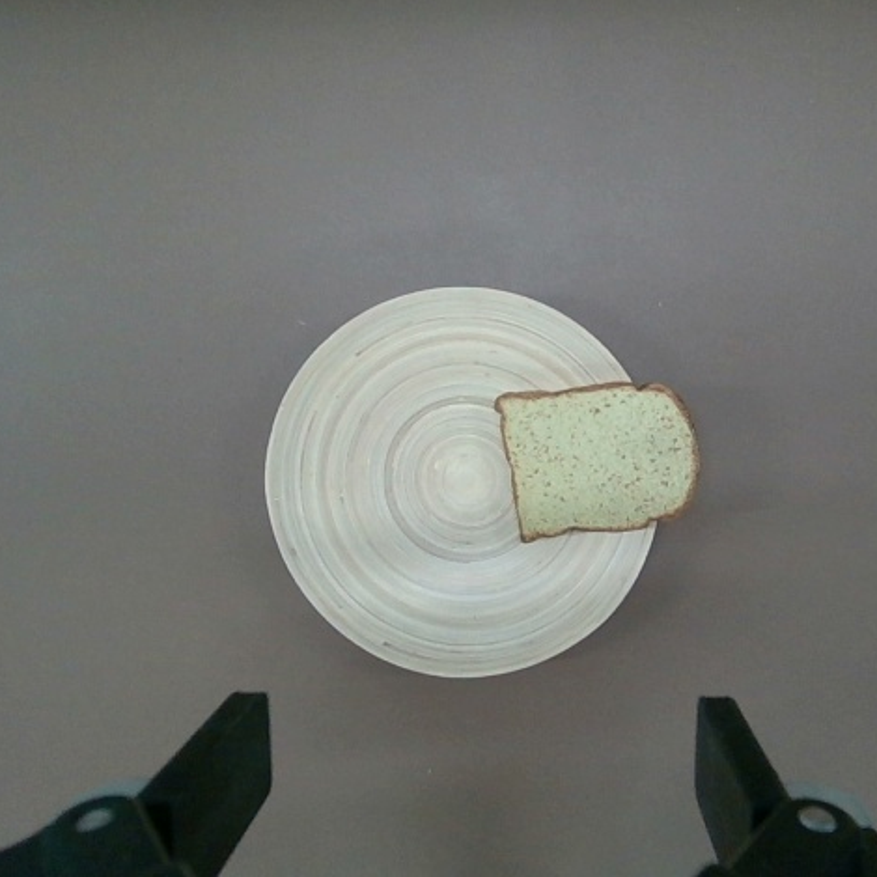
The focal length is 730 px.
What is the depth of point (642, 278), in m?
0.564
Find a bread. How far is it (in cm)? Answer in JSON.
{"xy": [603, 456], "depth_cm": 52.9}
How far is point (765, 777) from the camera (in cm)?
11.7
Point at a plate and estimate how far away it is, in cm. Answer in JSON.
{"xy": [387, 471], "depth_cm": 57.1}
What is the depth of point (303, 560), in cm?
55.6
